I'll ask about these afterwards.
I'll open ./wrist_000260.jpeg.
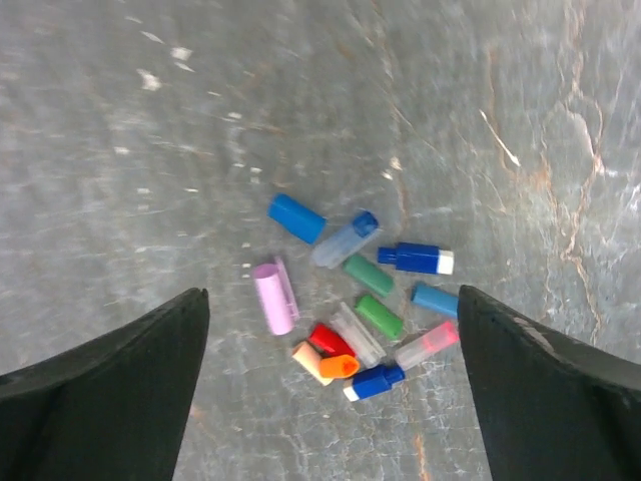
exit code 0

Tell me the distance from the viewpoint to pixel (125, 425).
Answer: 9.1 centimeters
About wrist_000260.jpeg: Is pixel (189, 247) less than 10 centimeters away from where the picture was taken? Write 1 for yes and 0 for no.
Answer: 0
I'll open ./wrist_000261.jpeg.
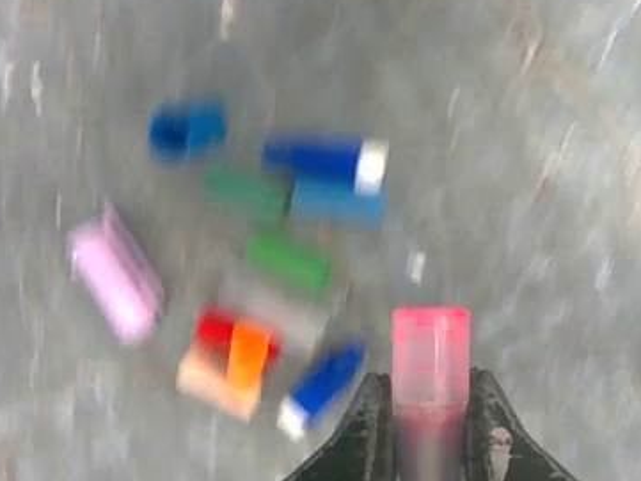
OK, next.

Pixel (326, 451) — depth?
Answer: 10.1 centimeters
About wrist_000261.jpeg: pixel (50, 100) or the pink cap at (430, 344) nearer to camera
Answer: the pink cap at (430, 344)
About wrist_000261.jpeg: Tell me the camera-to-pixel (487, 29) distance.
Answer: 24.9 centimeters
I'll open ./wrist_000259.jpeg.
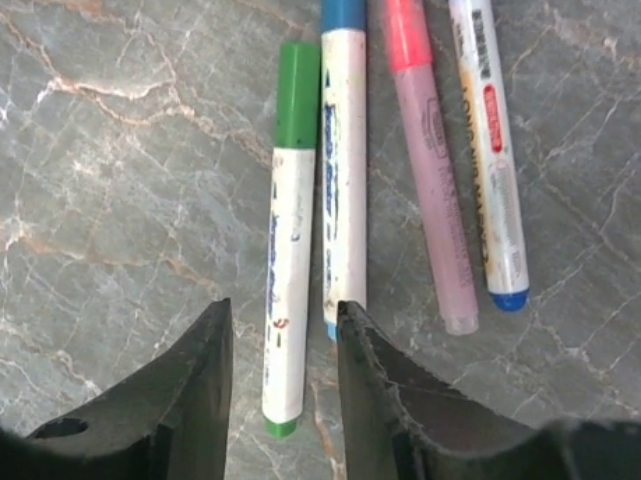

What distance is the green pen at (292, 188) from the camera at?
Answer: 17.9 centimeters
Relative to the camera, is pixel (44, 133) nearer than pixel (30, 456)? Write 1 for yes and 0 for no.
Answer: 0
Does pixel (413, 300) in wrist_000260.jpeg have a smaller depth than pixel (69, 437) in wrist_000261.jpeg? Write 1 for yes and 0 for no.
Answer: 1
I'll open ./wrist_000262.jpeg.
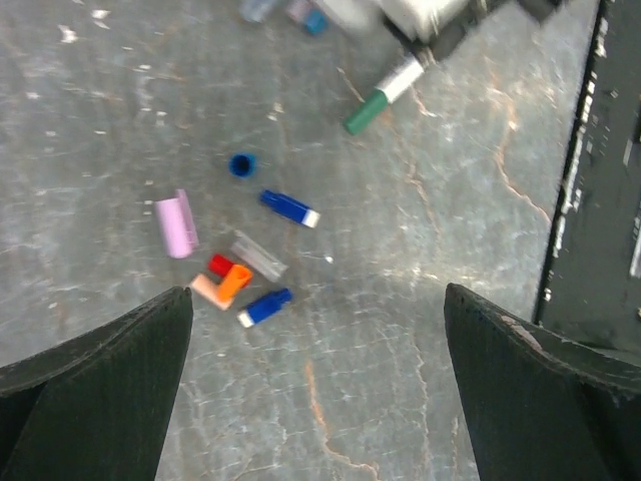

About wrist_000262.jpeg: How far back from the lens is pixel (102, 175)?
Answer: 29.5 centimeters
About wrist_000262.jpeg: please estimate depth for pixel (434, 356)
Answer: 32.9 centimeters
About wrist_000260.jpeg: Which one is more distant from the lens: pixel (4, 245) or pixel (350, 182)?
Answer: pixel (4, 245)
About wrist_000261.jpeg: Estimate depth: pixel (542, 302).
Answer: 26.2 centimeters
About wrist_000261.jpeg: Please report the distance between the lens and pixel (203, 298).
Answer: 29.6 centimeters
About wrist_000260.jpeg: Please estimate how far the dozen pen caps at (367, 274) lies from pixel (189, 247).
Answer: 11.4 centimeters
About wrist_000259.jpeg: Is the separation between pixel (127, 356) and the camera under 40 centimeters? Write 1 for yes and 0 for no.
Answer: 1
